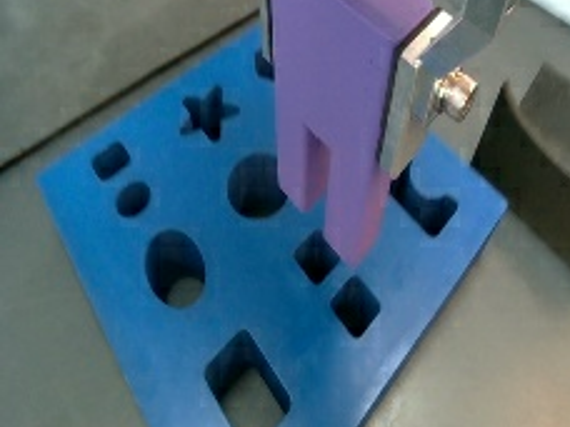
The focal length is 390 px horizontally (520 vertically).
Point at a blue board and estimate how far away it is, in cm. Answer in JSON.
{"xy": [181, 188], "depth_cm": 26.2}
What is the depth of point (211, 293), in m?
0.23
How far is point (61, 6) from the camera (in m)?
0.34
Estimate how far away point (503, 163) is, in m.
0.31
